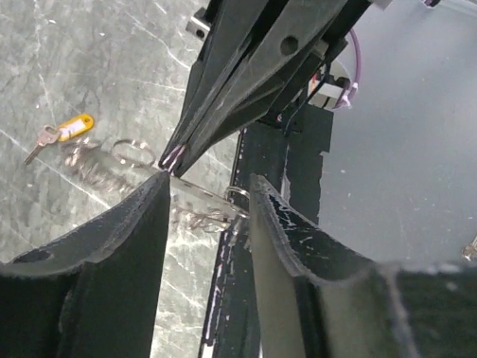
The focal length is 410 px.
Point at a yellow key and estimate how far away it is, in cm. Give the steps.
Location: (78, 125)
Edge pixels: (61, 134), (92, 118)
Size in pixels = √((92 - 61)² + (134 - 118)²) = 35 px
True size ≈ 4.1 cm
Distance = focal length × true size / size in pixels = 410 × 4.1 / 35 = 48.0 cm
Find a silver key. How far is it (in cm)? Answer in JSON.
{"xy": [470, 253], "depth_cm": 55.0}
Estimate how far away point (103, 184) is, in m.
0.47
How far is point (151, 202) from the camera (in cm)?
11.1
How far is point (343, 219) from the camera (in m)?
0.53
